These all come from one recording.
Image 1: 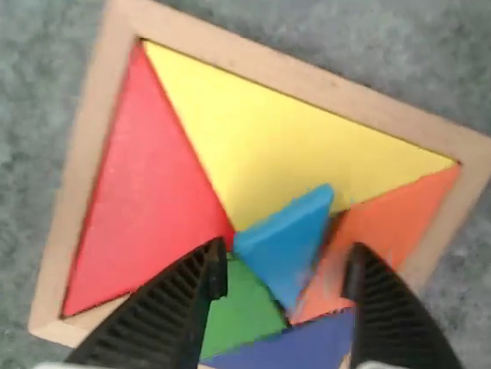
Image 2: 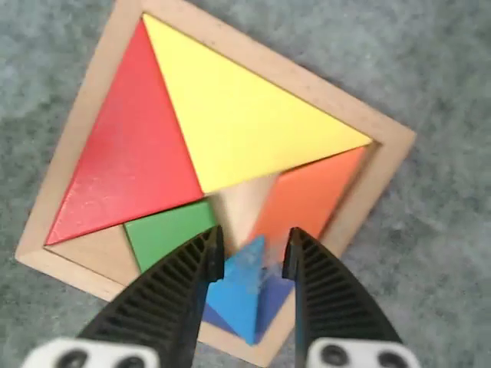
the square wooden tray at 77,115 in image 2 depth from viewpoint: 0.135 meters
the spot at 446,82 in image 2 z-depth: 0.139 meters
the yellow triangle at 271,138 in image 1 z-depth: 0.116 meters
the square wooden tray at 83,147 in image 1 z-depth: 0.120 meters
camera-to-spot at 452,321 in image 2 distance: 0.164 meters
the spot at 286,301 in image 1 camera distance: 0.133 meters
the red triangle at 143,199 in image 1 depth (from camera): 0.126 meters
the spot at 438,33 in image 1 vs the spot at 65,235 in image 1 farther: the spot at 65,235 in image 1
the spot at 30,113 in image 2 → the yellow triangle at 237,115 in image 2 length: 0.084 meters
